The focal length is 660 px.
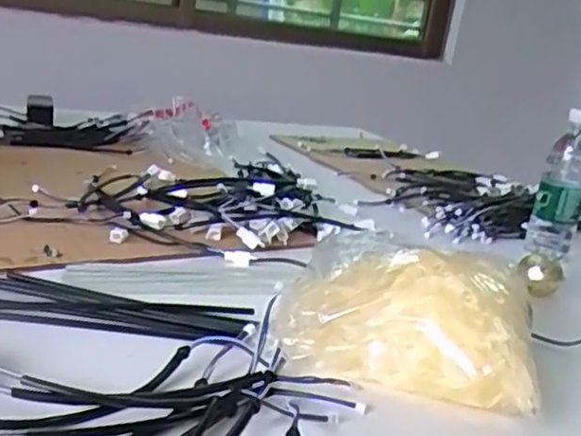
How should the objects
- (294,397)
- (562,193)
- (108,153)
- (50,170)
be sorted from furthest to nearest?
(108,153) > (50,170) > (562,193) > (294,397)

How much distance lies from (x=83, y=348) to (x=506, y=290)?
399mm

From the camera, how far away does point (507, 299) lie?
63.1 centimetres

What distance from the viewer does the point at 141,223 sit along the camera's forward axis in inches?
33.81

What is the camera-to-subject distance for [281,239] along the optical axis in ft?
2.98

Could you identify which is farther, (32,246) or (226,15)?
(226,15)

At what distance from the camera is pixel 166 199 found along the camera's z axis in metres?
0.96

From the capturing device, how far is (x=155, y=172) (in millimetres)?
1109

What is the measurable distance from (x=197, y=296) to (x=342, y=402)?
23.6cm

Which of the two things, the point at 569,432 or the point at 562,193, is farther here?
the point at 562,193

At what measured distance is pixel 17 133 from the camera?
1283 millimetres

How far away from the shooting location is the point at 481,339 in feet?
1.91

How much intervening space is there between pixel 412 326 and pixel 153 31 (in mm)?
1899

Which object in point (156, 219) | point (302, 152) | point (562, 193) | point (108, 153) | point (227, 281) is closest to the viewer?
point (227, 281)

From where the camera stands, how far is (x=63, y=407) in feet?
1.59

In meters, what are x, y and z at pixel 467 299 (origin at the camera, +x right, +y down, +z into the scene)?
(0.160, 0.073, 0.608)

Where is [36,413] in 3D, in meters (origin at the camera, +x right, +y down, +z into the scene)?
(-0.183, 0.141, 0.470)

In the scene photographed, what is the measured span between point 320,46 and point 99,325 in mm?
2439

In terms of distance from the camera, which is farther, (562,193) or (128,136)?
(128,136)

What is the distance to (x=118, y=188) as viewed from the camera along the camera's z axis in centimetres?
103.6

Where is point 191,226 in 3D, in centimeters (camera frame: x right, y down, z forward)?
(-13.3, 1.1, 88.8)

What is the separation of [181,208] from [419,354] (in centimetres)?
46.3

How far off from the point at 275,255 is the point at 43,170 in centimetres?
50.5
